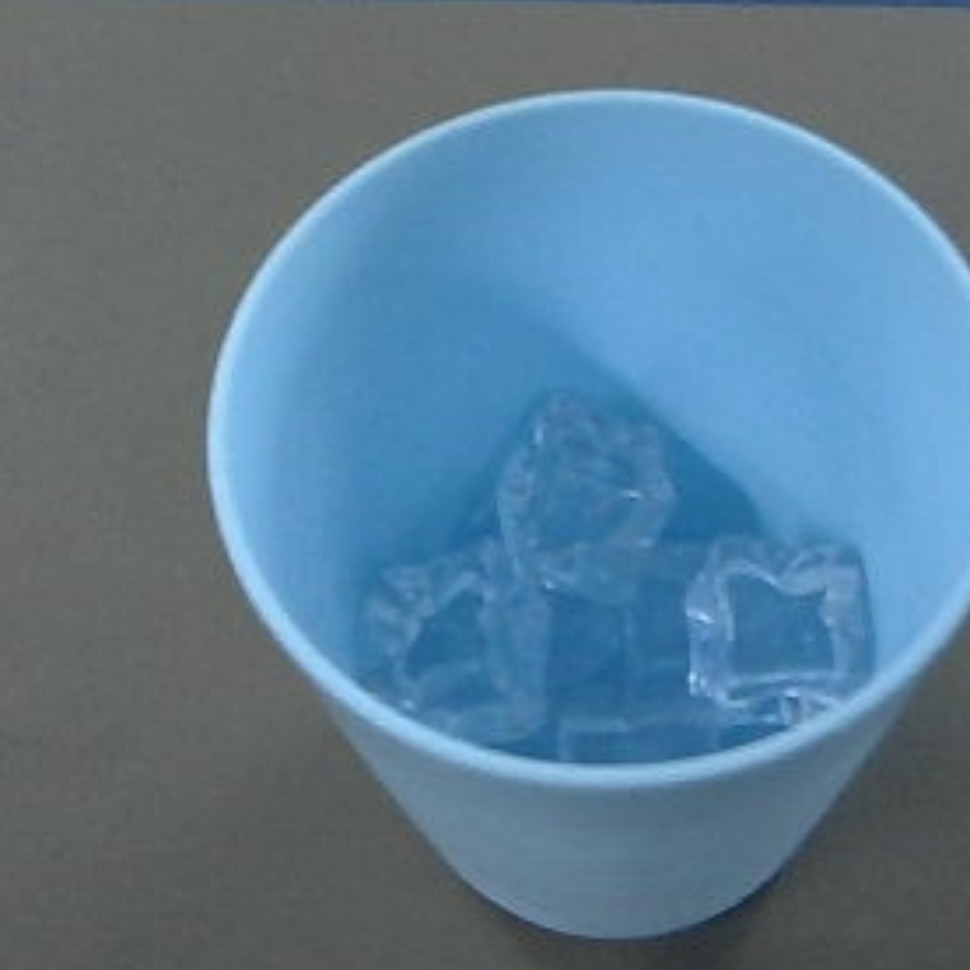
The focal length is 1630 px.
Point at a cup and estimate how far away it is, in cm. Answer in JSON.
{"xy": [684, 257], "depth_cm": 19.3}
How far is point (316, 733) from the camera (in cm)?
22.3
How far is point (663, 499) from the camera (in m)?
0.208
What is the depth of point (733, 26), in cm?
30.7
